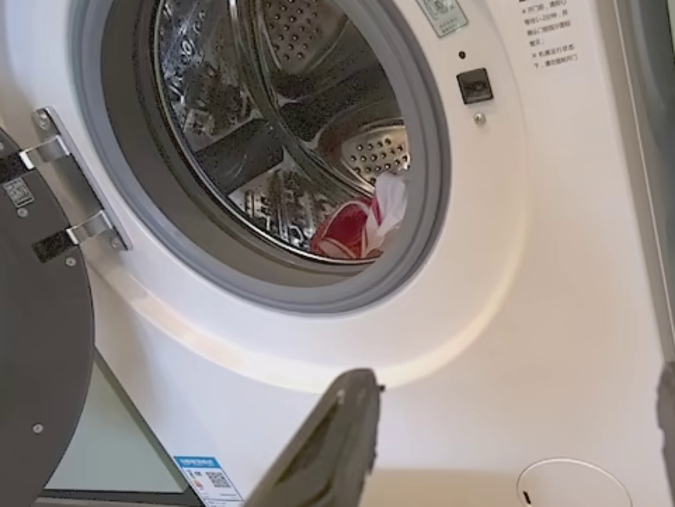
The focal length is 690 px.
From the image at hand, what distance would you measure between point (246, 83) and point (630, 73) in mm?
615

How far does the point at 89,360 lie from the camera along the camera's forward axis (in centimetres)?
71.2

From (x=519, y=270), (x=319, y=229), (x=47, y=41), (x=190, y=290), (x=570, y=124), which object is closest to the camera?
(x=570, y=124)

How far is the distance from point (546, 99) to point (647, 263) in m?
0.143

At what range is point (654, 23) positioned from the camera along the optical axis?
0.398m

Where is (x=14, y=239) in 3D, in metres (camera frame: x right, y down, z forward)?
(-0.265, -0.011, 0.658)

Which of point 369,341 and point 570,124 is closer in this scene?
point 570,124

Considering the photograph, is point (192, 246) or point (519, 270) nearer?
point (519, 270)

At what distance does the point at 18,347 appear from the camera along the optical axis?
0.661 meters

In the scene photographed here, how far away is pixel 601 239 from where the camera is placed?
471mm

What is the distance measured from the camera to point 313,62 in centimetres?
92.5

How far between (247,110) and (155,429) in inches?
15.90

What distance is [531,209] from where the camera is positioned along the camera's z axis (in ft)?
1.613

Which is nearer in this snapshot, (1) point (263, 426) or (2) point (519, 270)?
(2) point (519, 270)

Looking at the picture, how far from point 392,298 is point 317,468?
1.762ft

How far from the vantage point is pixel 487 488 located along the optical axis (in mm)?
664

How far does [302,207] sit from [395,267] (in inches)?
12.35

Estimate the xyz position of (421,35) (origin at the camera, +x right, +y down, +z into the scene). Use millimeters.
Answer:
(59, -152, 480)

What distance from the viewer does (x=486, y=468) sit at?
0.649 metres

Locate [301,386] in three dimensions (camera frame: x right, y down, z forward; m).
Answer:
(-0.033, 0.134, 0.706)

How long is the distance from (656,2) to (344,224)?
20.39 inches

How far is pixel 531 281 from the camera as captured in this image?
0.518 m

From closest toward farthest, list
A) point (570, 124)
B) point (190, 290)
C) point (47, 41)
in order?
1. point (570, 124)
2. point (47, 41)
3. point (190, 290)
